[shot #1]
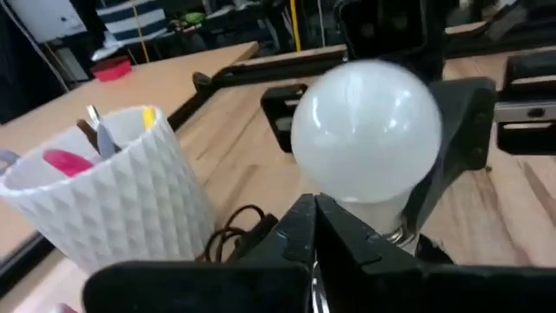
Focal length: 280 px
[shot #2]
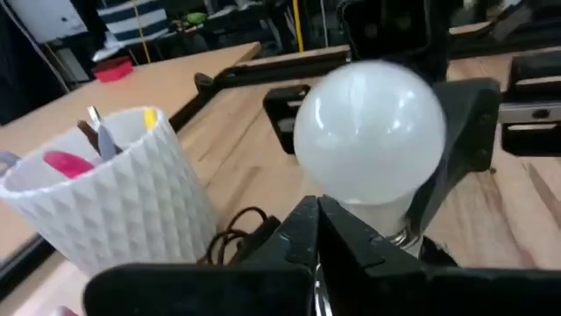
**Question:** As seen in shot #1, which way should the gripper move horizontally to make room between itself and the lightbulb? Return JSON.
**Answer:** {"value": "left"}

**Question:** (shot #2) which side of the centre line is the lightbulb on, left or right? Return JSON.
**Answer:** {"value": "right"}

